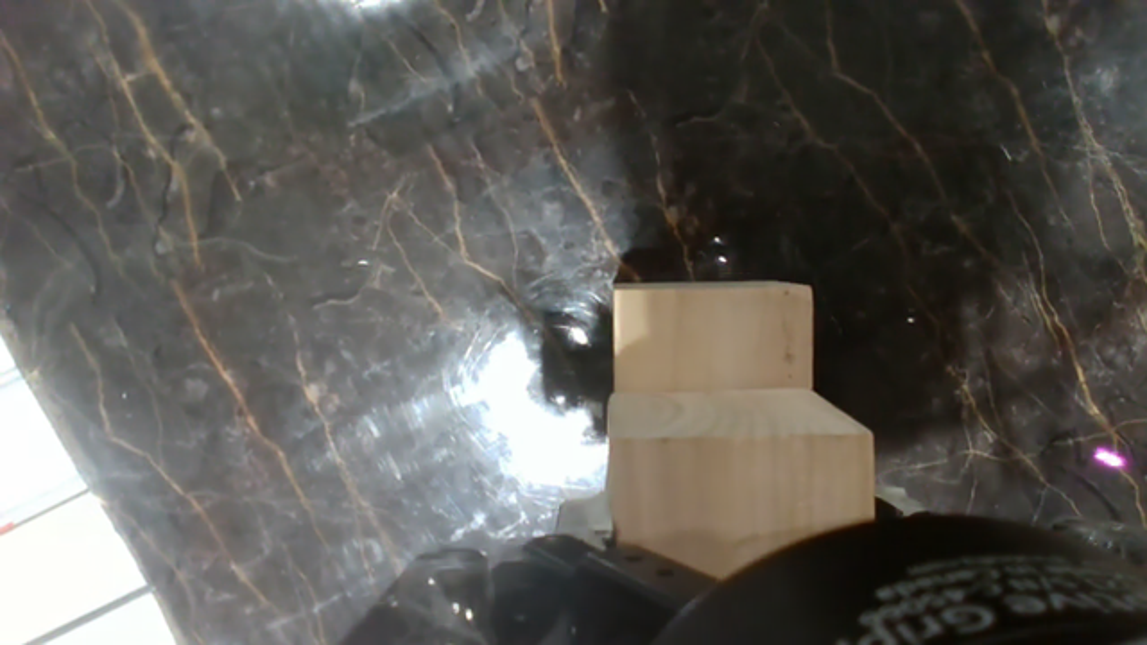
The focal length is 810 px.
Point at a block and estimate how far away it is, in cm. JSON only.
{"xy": [710, 337], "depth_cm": 23.8}
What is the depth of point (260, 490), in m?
0.304
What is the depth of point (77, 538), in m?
0.307
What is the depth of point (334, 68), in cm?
29.0
